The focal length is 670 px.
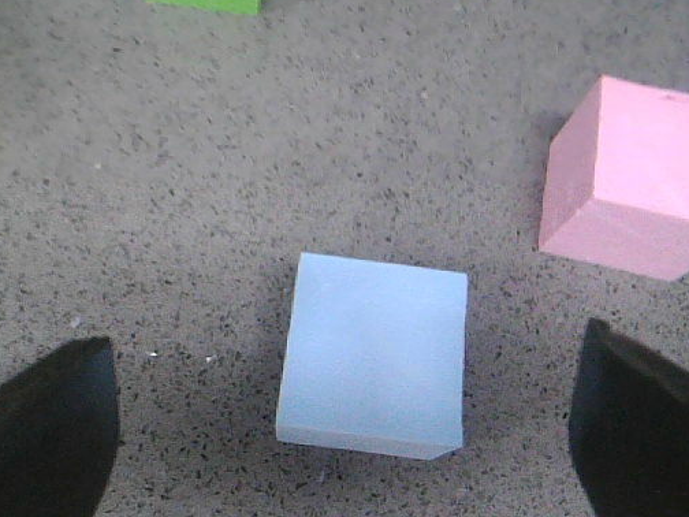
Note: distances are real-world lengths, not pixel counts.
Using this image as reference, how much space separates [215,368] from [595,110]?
19.1 centimetres

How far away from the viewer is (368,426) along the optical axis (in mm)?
221

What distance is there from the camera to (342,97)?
0.336 m

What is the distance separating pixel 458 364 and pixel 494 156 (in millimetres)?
137

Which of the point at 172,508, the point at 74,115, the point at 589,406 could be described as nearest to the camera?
the point at 589,406

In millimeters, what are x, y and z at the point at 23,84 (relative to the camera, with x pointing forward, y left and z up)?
(324, 156, 85)

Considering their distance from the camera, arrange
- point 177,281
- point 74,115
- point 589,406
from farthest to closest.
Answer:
point 74,115 > point 177,281 > point 589,406

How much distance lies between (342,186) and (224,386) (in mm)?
106

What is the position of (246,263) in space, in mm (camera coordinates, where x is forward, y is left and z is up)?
(300, 44, -2)

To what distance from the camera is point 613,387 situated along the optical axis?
91 millimetres

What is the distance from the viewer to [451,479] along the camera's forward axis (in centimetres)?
27.5

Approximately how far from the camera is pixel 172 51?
1.110 ft

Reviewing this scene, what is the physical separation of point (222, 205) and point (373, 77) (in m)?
0.105

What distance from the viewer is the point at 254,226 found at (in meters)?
0.307

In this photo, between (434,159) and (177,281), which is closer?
(177,281)

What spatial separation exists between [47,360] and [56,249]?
0.225 metres

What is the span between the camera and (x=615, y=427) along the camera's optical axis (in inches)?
3.58

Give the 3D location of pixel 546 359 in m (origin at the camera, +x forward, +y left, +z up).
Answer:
(0.295, -0.088, -0.044)

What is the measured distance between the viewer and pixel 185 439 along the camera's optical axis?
272 millimetres

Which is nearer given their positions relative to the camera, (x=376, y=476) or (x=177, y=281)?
(x=376, y=476)

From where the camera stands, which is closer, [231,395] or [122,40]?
[231,395]

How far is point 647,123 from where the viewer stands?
271 mm

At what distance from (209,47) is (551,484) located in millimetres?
260
